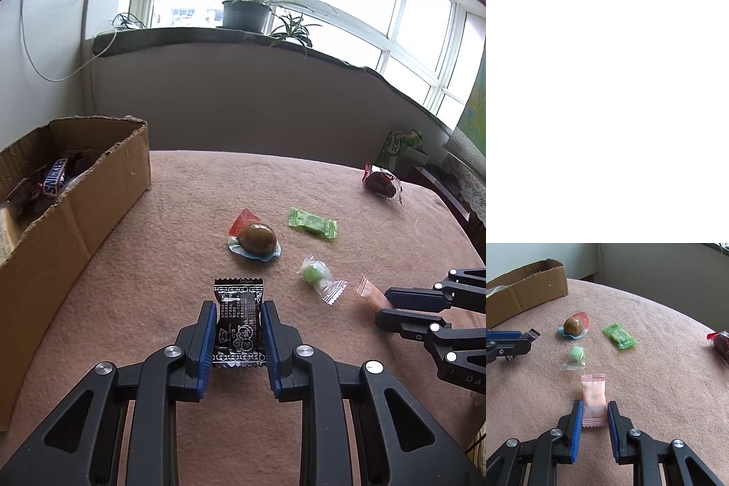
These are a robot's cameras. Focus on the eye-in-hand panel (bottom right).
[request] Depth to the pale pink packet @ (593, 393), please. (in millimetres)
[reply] 128 mm
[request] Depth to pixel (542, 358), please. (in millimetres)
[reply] 164 mm
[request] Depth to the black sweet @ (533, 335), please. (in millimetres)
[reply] 159 mm
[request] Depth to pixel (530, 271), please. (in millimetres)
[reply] 293 mm
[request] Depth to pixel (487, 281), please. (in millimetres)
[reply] 276 mm
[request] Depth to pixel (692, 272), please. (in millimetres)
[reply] 440 mm
